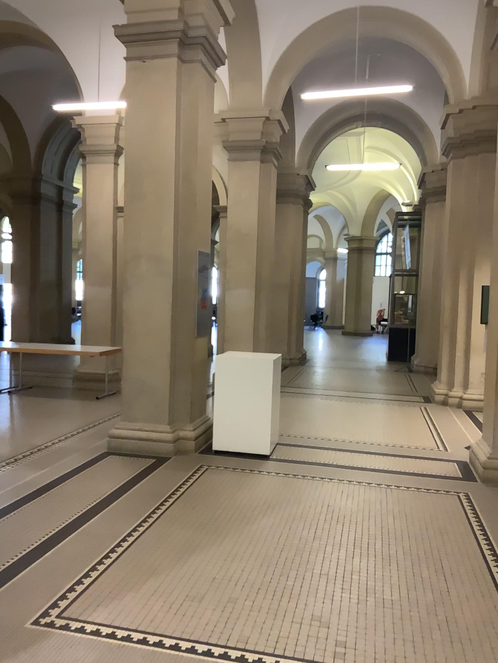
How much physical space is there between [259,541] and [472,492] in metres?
2.06

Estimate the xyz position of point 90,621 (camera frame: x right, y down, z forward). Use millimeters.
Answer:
(-751, 1423, 2658)

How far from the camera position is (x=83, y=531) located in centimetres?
365

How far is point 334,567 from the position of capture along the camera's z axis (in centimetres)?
327

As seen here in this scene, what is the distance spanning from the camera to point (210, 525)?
151 inches

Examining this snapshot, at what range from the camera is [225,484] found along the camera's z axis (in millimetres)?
4688

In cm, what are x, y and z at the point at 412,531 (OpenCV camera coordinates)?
(113, 142, 382)

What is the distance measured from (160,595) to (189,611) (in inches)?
8.4

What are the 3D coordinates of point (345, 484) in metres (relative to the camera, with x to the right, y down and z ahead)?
(0.83, 1.37, 4.76)

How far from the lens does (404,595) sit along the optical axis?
2.99 metres

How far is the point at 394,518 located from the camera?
13.3 feet

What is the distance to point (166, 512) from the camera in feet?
13.2

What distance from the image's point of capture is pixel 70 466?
16.3ft

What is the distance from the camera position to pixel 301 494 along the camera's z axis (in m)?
4.48
